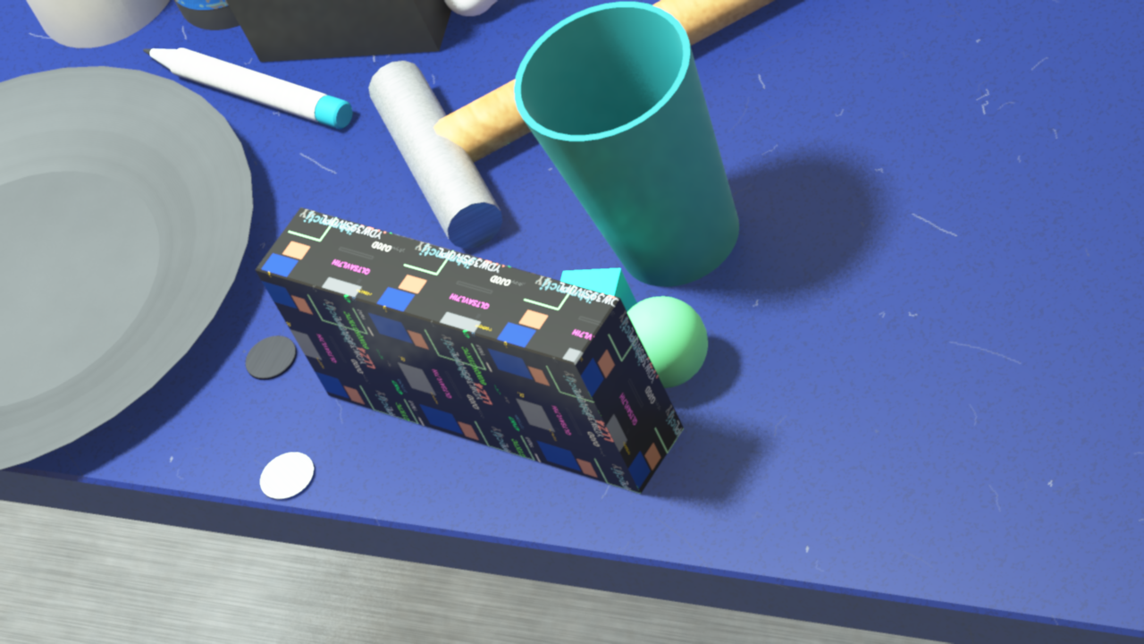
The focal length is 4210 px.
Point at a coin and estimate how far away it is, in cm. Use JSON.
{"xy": [271, 358], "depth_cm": 192.1}
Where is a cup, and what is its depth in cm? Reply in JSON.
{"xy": [645, 161], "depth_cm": 179.9}
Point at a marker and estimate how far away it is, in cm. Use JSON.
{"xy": [256, 86], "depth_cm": 202.5}
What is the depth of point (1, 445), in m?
1.923
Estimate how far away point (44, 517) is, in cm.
290.5
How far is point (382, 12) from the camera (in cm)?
200.2
